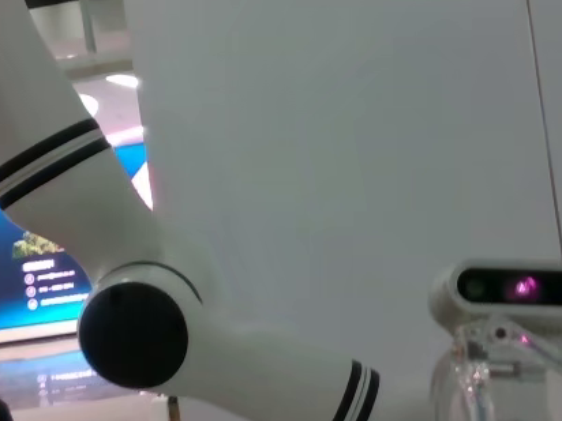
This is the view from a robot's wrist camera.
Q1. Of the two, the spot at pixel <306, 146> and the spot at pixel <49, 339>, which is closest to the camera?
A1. spot at pixel <306, 146>

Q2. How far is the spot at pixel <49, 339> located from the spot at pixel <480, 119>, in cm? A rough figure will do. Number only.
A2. 465

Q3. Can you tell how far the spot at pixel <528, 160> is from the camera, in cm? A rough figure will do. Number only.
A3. 72

